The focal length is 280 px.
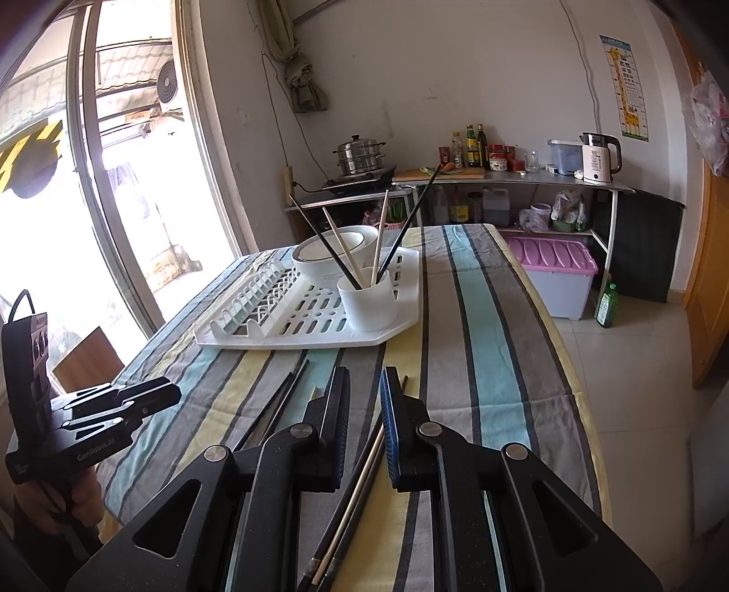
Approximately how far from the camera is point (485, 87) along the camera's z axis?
110.9 centimetres

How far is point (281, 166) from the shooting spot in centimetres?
142.9

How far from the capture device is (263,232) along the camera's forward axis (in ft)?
4.610

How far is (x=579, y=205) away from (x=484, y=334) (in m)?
1.444

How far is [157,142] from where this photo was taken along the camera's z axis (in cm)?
209.1

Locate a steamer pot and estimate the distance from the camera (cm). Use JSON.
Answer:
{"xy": [359, 157], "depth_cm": 135.5}

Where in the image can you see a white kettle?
(597,157)

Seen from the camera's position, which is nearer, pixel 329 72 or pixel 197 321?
pixel 197 321

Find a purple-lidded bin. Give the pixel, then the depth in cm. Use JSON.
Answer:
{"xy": [553, 269], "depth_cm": 108.7}

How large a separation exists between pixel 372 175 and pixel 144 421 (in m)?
1.328

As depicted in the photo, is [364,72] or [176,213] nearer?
[364,72]

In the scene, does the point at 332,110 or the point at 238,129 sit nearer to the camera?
the point at 238,129

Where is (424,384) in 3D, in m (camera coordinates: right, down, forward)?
(0.065, 0.083, 0.281)

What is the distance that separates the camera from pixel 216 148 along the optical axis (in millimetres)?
1107

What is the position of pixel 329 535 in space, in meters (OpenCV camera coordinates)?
(-0.026, 0.177, 0.161)

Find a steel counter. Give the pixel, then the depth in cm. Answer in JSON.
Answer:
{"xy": [507, 178], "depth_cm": 105.0}

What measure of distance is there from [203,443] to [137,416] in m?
0.136

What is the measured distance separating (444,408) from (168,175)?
133.82 inches

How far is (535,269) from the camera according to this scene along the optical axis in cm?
113.3

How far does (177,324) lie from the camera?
1.746ft

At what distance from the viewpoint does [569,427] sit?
18.7 cm
